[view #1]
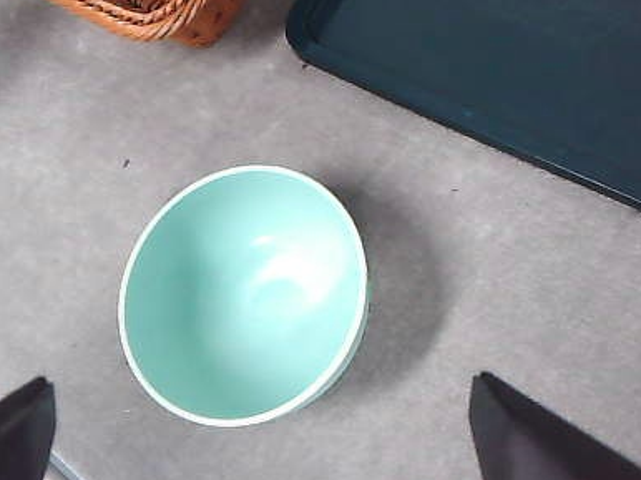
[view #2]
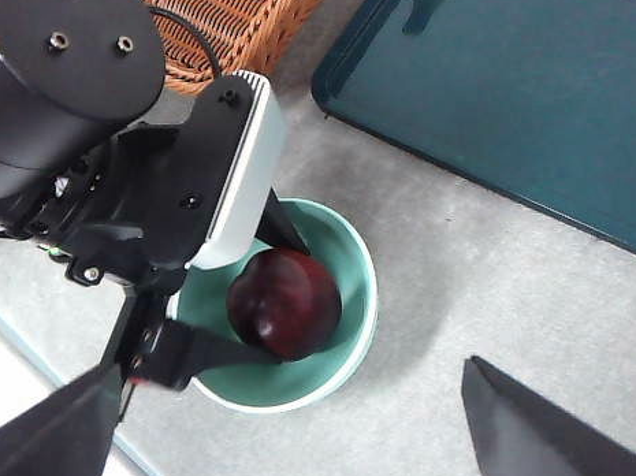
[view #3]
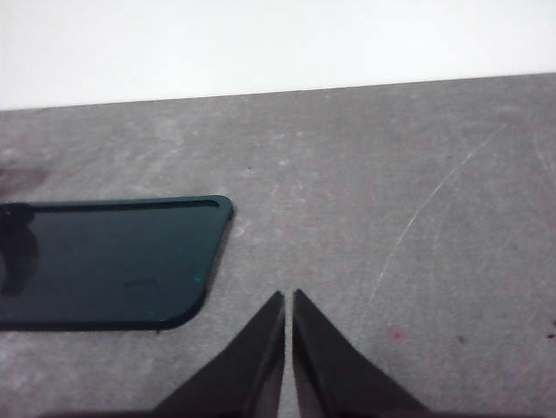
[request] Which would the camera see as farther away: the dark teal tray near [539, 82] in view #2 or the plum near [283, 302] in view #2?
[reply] the dark teal tray
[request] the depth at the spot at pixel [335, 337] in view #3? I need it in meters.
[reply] 0.091m
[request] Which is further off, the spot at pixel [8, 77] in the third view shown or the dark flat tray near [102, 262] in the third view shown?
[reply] the spot at pixel [8, 77] in the third view shown
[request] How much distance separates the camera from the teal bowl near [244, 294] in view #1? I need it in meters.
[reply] 0.384m
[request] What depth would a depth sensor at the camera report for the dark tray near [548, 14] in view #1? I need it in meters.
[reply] 0.388m
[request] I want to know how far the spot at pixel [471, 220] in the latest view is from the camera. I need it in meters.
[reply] 0.338m
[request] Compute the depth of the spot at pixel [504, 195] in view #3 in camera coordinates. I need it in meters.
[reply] 0.364m
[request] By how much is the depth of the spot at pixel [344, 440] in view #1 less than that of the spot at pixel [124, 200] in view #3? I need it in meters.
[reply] 0.066m
